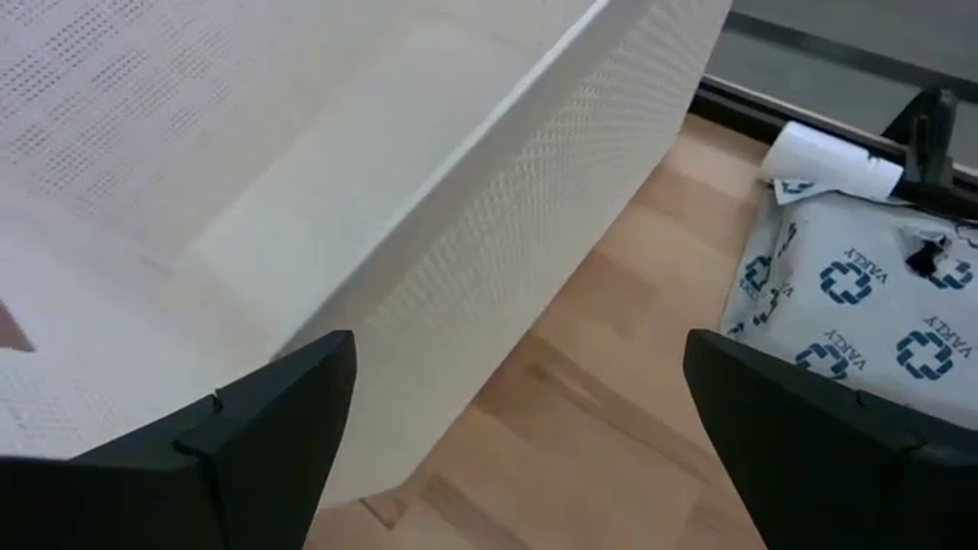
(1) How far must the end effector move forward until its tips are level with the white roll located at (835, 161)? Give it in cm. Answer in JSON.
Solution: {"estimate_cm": 21.3}
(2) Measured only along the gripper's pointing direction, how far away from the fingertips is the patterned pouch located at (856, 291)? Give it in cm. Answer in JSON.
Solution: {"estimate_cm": 15.0}
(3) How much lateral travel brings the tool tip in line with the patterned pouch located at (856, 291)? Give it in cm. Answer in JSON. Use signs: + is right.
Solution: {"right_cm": 18.8}
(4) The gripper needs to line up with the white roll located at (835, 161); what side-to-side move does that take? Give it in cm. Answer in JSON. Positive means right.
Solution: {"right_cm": 20.3}
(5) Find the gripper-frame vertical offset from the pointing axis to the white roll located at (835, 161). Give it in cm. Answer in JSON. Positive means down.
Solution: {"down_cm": -1.6}
